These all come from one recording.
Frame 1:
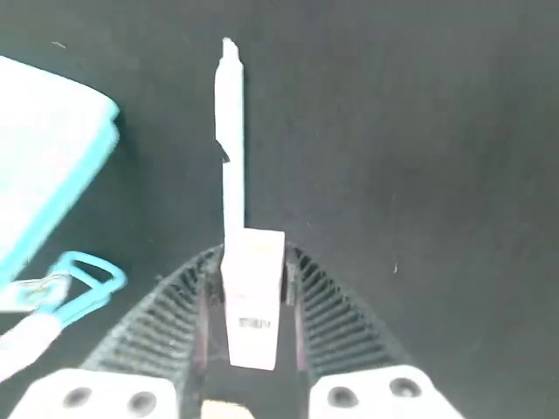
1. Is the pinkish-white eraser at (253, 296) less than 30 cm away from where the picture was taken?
yes
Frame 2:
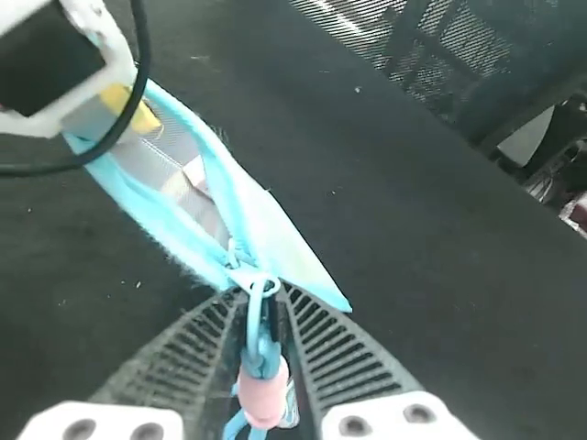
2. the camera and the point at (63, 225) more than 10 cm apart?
yes
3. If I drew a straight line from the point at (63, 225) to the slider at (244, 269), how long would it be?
Best guess: 21.1 cm.
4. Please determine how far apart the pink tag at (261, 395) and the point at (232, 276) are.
About 3.8 cm, straight-line.
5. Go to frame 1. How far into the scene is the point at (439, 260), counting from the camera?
Maybe 27.6 cm.
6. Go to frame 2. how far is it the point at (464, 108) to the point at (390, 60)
About 11.6 cm apart.
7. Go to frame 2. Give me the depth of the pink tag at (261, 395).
Looks like 13.2 cm.
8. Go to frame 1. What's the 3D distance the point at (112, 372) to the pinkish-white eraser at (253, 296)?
My estimate is 5.0 cm.
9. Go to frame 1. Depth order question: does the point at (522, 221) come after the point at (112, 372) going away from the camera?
yes
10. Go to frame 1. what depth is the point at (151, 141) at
25.9 cm or so.
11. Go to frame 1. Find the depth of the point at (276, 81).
The depth is 25.8 cm.
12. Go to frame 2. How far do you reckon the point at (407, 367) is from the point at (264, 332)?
Around 21.7 cm, point to point.
